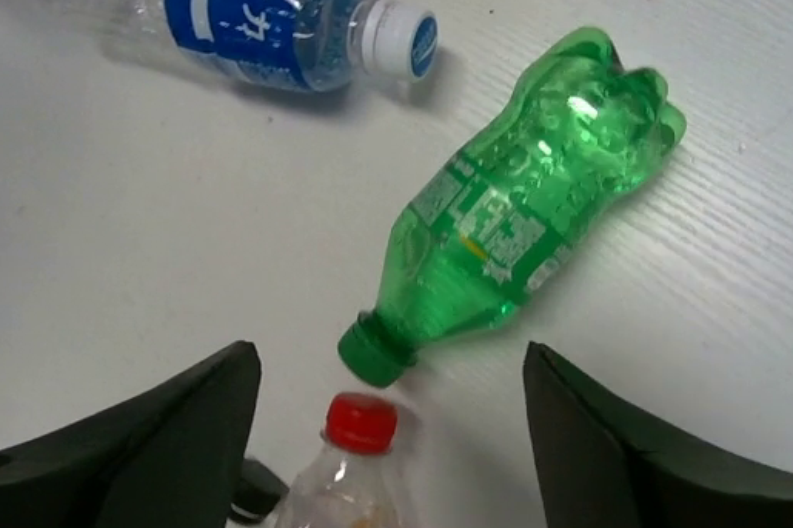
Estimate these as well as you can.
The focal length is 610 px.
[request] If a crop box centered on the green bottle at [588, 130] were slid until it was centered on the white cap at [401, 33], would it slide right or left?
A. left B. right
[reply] A.
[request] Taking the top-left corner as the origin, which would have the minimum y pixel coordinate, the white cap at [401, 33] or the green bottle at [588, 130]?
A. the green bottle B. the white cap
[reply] B.
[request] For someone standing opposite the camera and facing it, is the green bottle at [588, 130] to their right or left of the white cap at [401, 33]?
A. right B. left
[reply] B.
